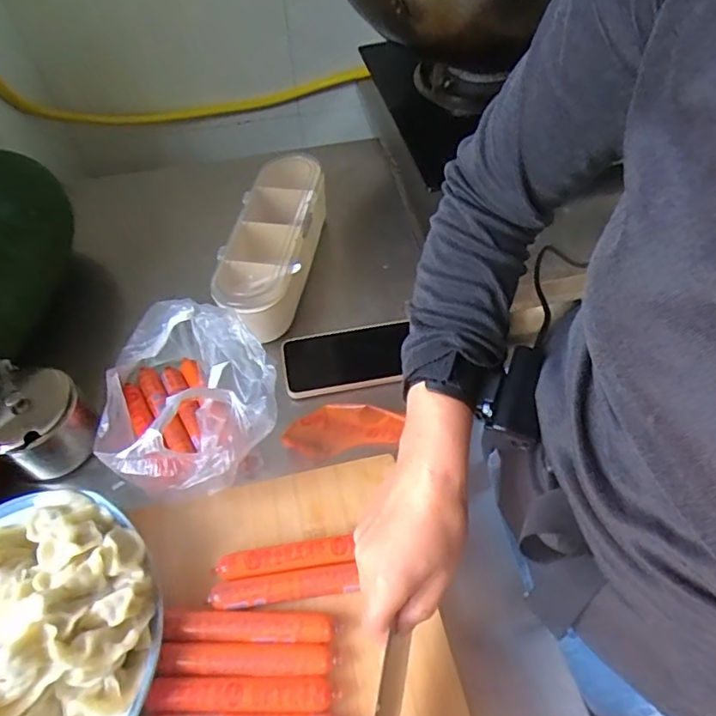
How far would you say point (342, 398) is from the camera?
0.602 m

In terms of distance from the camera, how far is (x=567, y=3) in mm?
267

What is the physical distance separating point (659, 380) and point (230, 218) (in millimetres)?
740

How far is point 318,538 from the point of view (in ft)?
1.533

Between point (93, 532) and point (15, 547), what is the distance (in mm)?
81

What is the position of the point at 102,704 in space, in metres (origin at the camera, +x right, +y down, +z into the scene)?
(-0.176, 0.239, 0.376)

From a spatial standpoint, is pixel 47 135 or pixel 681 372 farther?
pixel 47 135

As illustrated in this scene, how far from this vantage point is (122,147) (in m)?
1.044

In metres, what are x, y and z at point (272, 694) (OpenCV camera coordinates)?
(-0.062, 0.244, 0.394)

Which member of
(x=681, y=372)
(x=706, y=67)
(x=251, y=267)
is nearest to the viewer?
(x=706, y=67)

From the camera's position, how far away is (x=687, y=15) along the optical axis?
0.664 ft

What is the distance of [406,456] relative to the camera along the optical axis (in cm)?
37.4

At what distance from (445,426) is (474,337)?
0.065 metres

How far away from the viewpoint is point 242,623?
42.8cm

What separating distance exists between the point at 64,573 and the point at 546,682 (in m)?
0.393

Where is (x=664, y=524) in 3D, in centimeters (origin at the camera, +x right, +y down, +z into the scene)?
(15.5, 8.4, 27.5)

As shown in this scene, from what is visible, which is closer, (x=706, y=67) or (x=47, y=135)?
(x=706, y=67)

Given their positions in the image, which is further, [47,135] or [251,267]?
[47,135]

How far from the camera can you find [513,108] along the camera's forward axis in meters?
0.324

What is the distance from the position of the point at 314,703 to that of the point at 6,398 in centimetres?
37.8

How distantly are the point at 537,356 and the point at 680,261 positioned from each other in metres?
0.179

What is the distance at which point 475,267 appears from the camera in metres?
0.372

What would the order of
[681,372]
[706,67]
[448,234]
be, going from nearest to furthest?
1. [706,67]
2. [681,372]
3. [448,234]
